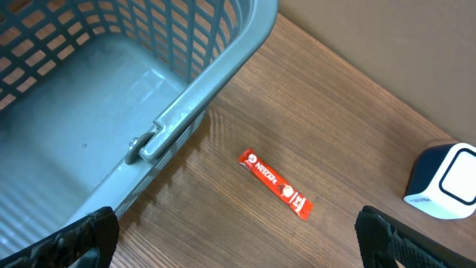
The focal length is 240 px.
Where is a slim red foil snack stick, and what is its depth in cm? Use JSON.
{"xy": [300, 204], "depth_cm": 42.1}
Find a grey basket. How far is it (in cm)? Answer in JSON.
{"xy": [117, 66], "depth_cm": 41.7}
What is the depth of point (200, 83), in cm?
14.9
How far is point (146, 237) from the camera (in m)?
0.378
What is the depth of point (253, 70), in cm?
48.4
